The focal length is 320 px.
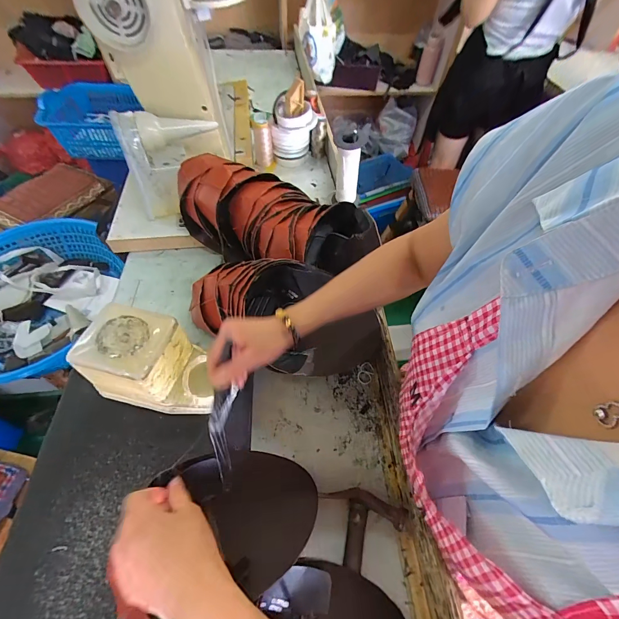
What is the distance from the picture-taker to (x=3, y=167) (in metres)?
1.786

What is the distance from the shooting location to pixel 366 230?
585mm

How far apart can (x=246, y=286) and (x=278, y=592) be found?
401mm

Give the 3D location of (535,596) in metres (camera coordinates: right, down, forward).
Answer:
(0.117, 0.148, 0.164)

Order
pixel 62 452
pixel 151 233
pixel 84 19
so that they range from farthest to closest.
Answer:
pixel 151 233
pixel 84 19
pixel 62 452

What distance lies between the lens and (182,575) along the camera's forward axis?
23.9cm

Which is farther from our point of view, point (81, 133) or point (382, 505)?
point (81, 133)

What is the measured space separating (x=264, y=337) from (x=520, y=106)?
61.89 inches

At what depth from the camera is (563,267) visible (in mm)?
165

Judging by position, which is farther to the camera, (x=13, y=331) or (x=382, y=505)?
(x=13, y=331)

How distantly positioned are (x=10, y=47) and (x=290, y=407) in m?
2.189

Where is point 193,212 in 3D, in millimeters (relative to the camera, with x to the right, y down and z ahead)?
(-235, -197, 646)

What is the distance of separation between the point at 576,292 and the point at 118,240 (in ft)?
2.602

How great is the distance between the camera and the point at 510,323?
177mm

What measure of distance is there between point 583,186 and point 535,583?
21.8 cm

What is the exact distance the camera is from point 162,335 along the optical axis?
44.8 cm

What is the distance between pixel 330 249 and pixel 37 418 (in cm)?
135.9

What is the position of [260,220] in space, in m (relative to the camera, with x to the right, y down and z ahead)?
(-0.095, -0.172, 0.614)

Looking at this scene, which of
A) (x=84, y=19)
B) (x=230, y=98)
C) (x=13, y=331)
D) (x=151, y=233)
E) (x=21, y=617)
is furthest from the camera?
(x=230, y=98)

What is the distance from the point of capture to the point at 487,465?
197mm

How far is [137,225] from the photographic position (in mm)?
721

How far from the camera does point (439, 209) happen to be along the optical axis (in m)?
1.255

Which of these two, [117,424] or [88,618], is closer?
[88,618]
